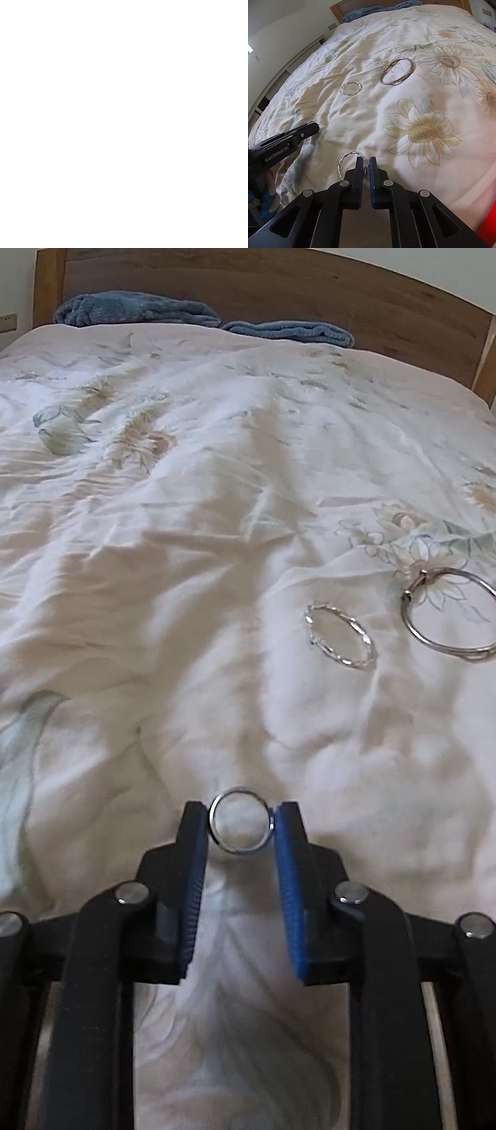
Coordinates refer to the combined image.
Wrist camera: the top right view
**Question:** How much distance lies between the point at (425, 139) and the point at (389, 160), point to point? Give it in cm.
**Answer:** 4.4 cm

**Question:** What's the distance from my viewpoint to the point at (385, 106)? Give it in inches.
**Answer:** 6.3 in

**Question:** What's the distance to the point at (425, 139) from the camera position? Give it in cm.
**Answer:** 11.5 cm

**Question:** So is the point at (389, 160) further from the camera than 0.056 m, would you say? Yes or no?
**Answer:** yes

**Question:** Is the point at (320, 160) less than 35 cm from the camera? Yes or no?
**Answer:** yes

